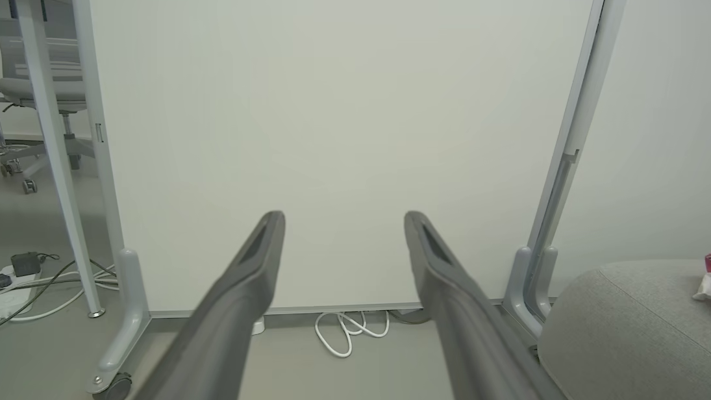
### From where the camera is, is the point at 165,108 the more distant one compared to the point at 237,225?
No.

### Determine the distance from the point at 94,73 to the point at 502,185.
87.1 cm.

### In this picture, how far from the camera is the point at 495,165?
73.6 cm.

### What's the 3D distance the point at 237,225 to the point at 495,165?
60.1 cm.

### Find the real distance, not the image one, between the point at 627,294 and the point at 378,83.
56.4 cm.

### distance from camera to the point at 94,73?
55.7 cm.

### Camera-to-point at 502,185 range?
75.7 cm.

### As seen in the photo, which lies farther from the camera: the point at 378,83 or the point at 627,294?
The point at 378,83.

